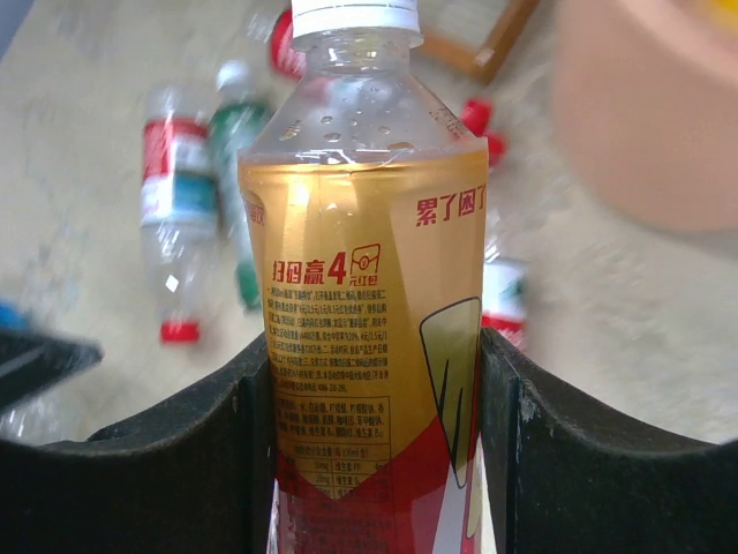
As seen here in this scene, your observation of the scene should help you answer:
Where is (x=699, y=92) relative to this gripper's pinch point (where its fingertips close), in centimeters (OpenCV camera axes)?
(12.3, -8.9, 3.7)

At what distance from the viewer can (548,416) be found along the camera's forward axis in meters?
0.080

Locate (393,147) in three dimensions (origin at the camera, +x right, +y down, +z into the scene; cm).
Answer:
(0.5, -2.6, 10.2)

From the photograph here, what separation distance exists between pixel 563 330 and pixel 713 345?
0.108 metres

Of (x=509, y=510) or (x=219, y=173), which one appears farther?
(x=219, y=173)

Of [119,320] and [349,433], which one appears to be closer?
[349,433]

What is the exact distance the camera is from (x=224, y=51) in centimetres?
49.7

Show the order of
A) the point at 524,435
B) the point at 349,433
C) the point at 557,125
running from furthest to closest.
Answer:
1. the point at 557,125
2. the point at 349,433
3. the point at 524,435

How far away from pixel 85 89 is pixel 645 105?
0.538 metres

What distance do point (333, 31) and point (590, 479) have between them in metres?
0.101

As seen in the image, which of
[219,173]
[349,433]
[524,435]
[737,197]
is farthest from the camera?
[219,173]

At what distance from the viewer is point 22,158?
541 mm

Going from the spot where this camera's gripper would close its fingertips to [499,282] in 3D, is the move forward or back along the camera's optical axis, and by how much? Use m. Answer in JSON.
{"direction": "forward", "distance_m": 0.195}

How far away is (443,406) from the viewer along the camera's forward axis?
0.378ft

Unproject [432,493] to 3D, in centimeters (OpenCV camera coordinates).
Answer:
(1.5, 5.2, 11.9)

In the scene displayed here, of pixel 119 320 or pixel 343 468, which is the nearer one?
pixel 343 468

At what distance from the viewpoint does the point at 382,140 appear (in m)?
0.103

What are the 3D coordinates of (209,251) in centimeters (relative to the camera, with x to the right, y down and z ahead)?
(-13.9, -2.3, 44.0)

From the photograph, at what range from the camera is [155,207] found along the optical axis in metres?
0.417

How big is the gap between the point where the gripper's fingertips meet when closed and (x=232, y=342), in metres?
0.331

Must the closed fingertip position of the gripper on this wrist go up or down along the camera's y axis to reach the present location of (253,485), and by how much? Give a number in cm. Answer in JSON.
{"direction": "down", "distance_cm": 2.4}

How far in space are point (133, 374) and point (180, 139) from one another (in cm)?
22.2

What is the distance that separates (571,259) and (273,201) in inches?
13.34

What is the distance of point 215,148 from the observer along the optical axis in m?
0.415

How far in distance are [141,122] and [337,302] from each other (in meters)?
0.489

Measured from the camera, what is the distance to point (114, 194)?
506 mm

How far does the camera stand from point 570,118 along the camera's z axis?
0.334 meters
